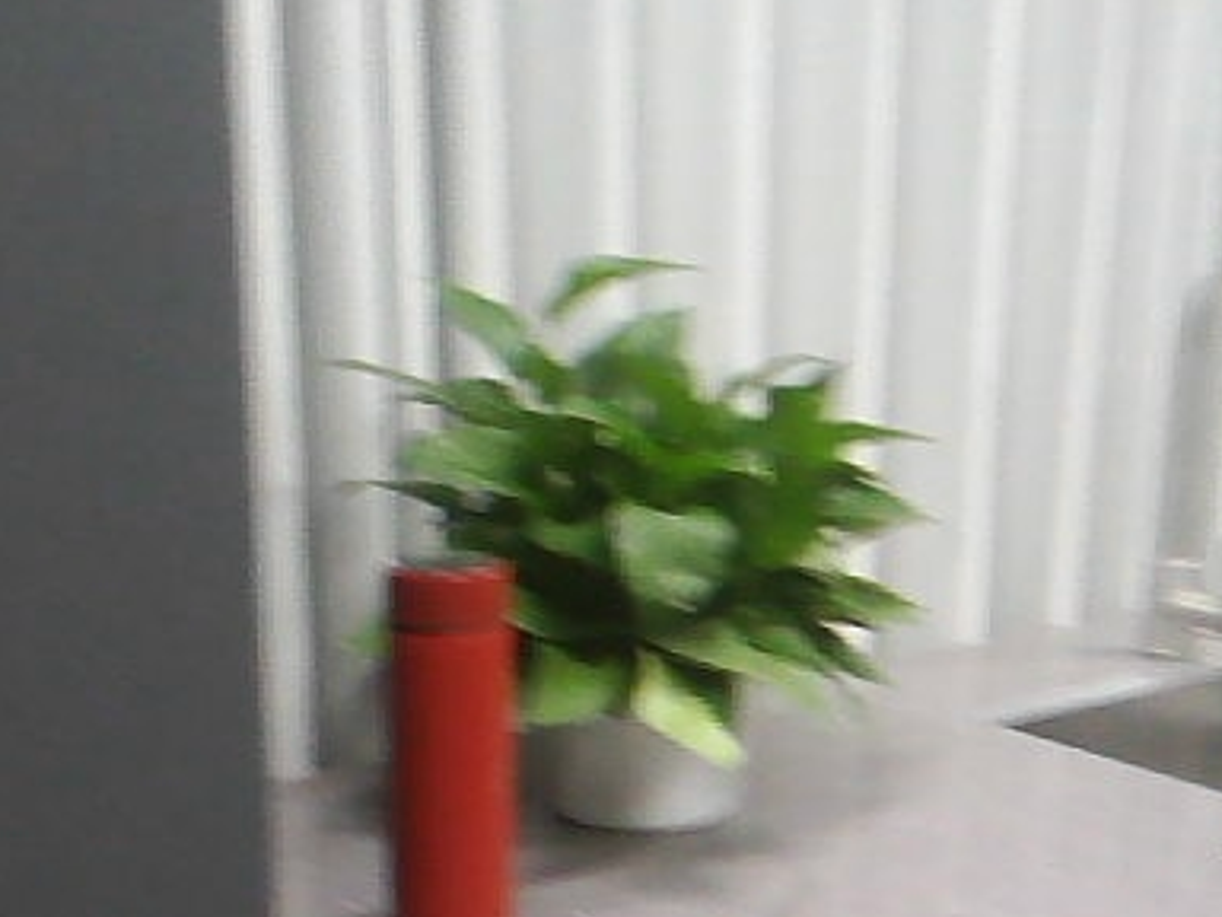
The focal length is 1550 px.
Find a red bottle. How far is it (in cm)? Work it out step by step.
Location: (450, 775)
Endpoints: (386, 778), (517, 778)
Size in the image = 517 - 386 = 131 px
Actual size ≈ 6.7 cm
Distance from the camera = focal length × actual size / size in the image = 1550 × 6.7 / 131 = 79.3 cm
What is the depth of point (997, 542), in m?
1.466
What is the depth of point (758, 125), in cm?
118.5
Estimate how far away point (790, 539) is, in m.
0.966
